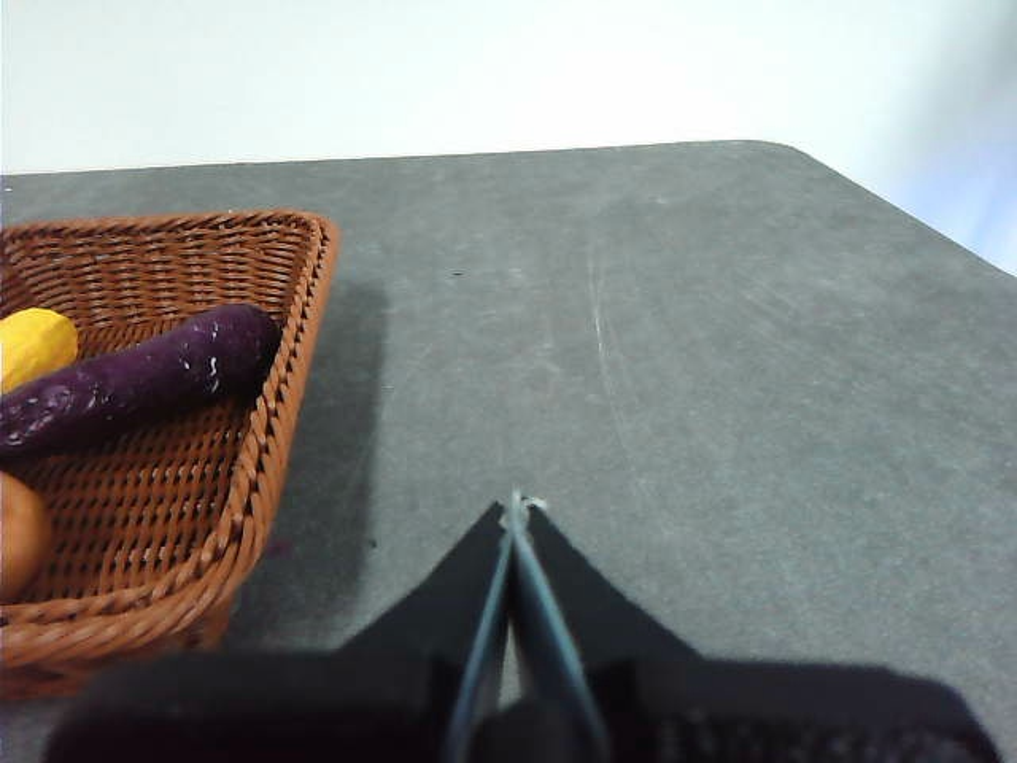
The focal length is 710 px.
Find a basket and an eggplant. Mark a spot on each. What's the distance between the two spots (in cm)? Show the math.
Basket: at (161, 509), depth ≈ 28.3 cm
Eggplant: at (220, 353), depth ≈ 31.4 cm
Gap across the image ≈ 6.3 cm
Depth gap = 31.4 - 28.3 = 3.1 cm
Straight-line distance = √(gap across the image² + depth gap²) = √(6.3² + 3.1²) = 7.0 cm
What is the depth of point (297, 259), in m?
0.399
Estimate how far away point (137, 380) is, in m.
0.286
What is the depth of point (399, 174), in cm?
66.2
